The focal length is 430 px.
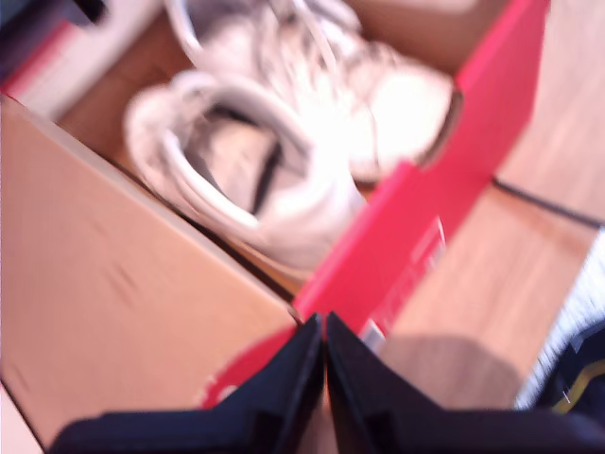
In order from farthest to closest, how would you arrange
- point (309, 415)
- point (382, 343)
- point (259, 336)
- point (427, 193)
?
point (382, 343)
point (427, 193)
point (259, 336)
point (309, 415)

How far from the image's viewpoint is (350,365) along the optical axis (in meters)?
0.096

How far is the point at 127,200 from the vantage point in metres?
0.229

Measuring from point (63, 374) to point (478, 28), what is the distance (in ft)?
1.104

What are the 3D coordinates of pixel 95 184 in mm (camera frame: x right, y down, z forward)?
(-125, -29, 248)

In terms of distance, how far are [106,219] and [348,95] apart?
166 millimetres

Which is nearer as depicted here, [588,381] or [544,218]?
[588,381]

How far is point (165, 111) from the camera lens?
0.274 m

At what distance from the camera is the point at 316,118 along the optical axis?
0.905 ft

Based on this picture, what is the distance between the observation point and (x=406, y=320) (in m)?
0.268

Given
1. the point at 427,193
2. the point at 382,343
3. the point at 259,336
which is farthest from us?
the point at 382,343

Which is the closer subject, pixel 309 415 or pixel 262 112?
pixel 309 415

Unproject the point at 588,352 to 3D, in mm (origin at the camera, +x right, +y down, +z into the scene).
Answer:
(149, 63, 233)

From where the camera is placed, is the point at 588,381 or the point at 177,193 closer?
the point at 588,381

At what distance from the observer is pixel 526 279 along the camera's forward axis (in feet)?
0.840

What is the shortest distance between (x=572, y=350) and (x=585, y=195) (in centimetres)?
9.8

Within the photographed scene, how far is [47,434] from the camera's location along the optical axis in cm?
27.8

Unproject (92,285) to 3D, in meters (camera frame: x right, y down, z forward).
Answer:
(-0.128, 0.029, 0.249)

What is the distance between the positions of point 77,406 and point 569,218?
12.53 inches

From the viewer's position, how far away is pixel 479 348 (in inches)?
9.74

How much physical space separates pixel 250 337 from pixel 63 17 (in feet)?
1.142

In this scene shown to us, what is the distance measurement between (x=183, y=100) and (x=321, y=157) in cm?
11.1

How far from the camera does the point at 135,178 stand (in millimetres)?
406
